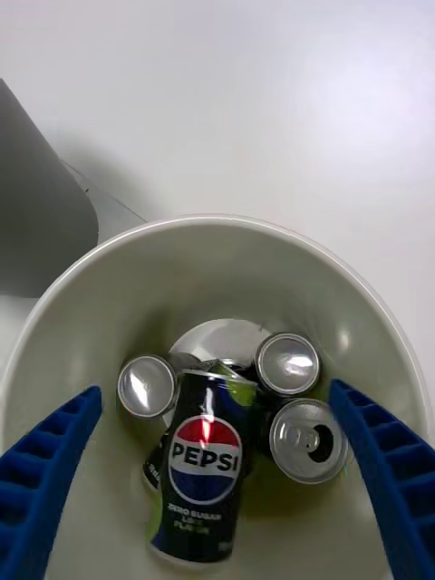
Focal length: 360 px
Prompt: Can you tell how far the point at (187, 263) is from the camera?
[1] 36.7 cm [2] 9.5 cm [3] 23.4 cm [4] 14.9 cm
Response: 3

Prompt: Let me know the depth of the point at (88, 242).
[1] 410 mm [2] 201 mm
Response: 1

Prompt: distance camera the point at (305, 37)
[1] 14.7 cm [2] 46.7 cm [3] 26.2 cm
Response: 2

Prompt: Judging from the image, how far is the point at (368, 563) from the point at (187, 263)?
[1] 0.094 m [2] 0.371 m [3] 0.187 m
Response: 3

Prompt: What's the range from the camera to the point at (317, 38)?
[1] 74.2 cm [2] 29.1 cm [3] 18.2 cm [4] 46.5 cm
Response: 4

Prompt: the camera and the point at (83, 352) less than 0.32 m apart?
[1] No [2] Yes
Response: 2

